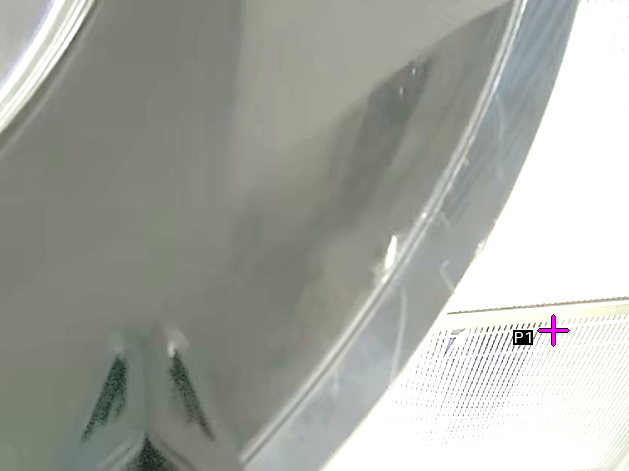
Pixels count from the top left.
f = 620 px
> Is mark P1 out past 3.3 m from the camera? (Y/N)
N
